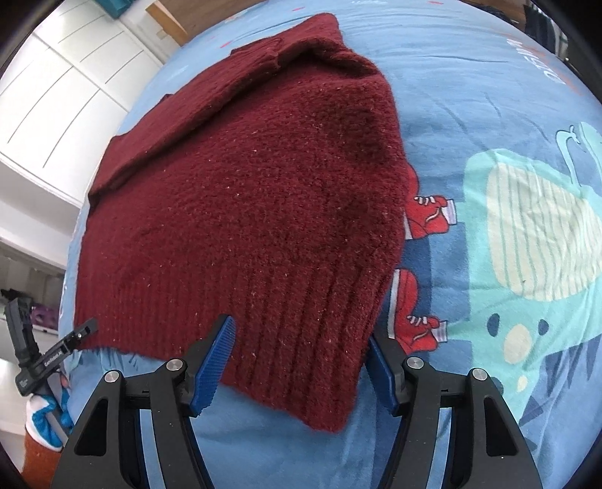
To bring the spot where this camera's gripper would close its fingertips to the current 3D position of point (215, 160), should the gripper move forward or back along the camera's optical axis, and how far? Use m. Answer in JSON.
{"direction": "forward", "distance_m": 0.046}

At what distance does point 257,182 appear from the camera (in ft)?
0.49

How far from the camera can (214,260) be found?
15.1cm

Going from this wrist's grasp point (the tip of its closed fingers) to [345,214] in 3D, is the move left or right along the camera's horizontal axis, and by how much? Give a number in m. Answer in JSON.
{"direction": "right", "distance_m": 0.023}

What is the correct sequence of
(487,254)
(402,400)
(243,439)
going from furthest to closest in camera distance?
(243,439), (487,254), (402,400)

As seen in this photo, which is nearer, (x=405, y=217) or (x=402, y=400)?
(x=402, y=400)

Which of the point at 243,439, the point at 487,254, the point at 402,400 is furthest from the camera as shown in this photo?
the point at 243,439

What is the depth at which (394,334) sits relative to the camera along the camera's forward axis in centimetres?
10.5

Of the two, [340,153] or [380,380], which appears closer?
[380,380]

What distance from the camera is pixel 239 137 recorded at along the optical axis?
0.17m

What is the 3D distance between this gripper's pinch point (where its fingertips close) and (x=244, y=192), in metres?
0.09

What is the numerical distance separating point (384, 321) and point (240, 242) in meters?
0.10

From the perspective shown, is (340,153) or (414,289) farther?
(340,153)

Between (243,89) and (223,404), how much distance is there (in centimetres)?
27.2

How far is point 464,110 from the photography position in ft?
0.38

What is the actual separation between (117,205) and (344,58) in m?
0.34

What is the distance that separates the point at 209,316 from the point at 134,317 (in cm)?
11.2

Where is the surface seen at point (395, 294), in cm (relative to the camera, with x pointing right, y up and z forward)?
(4.9, -1.9, 11.1)

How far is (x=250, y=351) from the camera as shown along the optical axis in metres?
0.12

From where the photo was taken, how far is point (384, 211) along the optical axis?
101 mm

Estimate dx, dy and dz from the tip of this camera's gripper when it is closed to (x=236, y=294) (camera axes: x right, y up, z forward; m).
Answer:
(-0.038, 0.014, 0.007)

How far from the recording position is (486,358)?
0.08 meters

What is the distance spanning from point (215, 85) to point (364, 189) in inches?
8.74

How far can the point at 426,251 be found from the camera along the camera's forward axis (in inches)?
4.29

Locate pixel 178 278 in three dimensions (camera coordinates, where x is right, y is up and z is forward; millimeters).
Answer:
(-92, -17, 164)

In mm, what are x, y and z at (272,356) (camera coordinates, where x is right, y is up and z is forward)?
(-13, -52, 114)

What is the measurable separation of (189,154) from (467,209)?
0.24m
